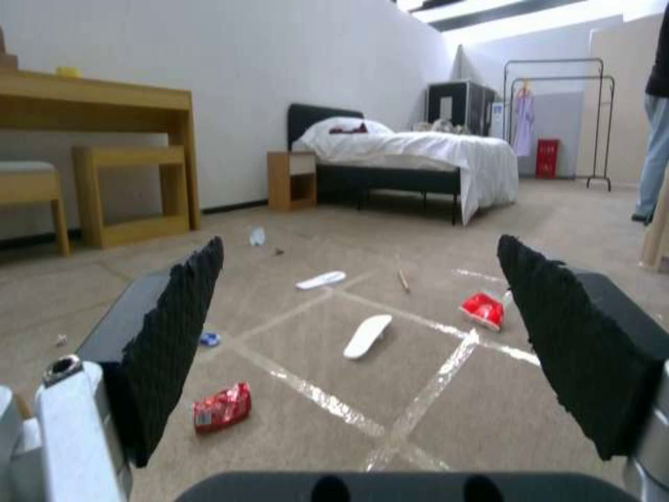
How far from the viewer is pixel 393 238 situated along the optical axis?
2350mm

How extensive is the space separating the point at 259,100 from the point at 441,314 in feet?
9.259

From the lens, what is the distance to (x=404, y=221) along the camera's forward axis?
2821 mm

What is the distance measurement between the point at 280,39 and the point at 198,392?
3.371 meters

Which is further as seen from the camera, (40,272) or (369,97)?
(369,97)

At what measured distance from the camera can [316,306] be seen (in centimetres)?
136.5

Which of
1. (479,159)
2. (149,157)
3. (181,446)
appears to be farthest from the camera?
(479,159)

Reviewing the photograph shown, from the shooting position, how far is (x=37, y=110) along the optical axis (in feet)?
6.443

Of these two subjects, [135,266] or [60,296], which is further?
[135,266]

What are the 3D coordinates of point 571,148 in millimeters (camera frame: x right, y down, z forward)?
(3980, -1309, 5689)

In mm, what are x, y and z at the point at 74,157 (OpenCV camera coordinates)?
(-1723, -466, 2215)

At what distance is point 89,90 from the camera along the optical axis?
2.011 m

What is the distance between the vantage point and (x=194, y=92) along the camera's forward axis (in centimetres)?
294.8

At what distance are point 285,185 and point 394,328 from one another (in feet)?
7.376

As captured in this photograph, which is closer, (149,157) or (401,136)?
(149,157)

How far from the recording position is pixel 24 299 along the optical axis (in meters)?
1.433

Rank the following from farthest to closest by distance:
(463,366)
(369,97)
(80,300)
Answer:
(369,97)
(80,300)
(463,366)

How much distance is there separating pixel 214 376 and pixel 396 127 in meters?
5.071

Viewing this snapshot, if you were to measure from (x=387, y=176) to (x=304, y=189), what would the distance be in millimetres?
877

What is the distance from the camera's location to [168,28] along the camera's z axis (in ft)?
8.995

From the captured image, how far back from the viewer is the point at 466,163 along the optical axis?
259.4cm

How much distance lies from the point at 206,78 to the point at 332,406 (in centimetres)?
286.1

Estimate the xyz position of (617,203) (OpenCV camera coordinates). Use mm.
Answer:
(2960, -373, 3531)
